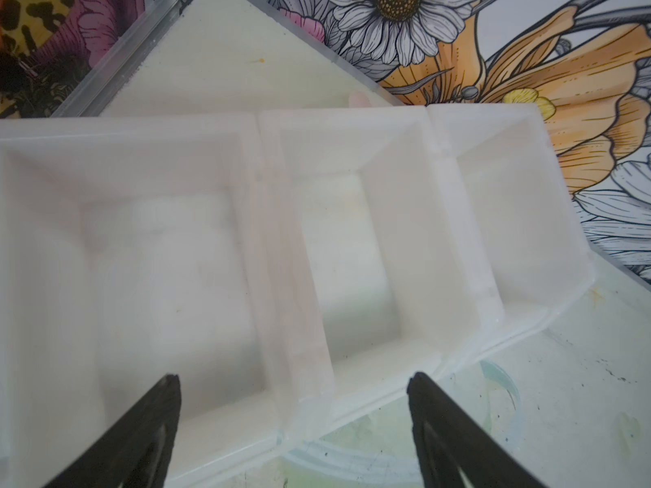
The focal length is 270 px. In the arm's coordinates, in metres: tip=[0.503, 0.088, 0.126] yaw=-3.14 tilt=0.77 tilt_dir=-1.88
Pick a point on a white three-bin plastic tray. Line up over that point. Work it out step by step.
White three-bin plastic tray: pixel (288, 256)
Where the gripper would land: (249, 351)
Error right in the picture ~ 0.007 m
Error up in the picture ~ 0.051 m
Picture right, in the arm's axes = (cos(yaw), sin(yaw)) = (cos(-3.14), sin(-3.14)) = (-1.000, -0.002)
Picture up, in the arm's axes = (-sin(yaw), cos(yaw)) = (0.002, -1.000)
Move = error right * picture right + error up * picture up = 0.007 * (-1.000, -0.002) + 0.051 * (0.002, -1.000) = (-0.007, -0.051) m
Target = tip + move = (0.503, 0.088) + (-0.007, -0.051) = (0.496, 0.037) m
Distance to move = sqrt((-0.007)**2 + (-0.051)**2) = 0.051 m
Lined up to begin with (within 0.02 m)? 0.051 >= 0.02, so no
